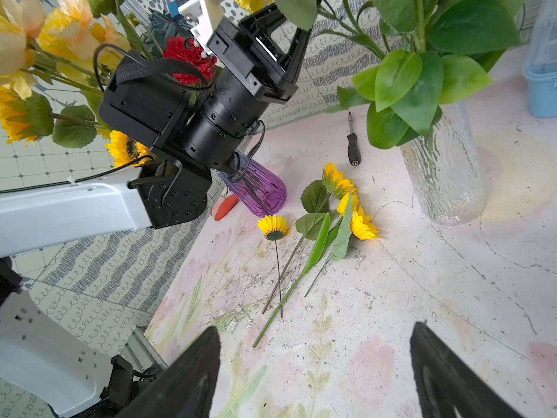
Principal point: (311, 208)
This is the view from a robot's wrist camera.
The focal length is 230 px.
Where does the leaf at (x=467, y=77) lie, in inches, relative to the point between the gripper's closed fingertips? Use camera axes x right, y up, z backward. Answer: 4.5, 5.5, -3.1
Determine where the red rose lies with respect to the gripper's fingertips, reporting x, y, z in inches with camera axes x right, y up, z backward. Answer: -6.5, 9.5, -9.0
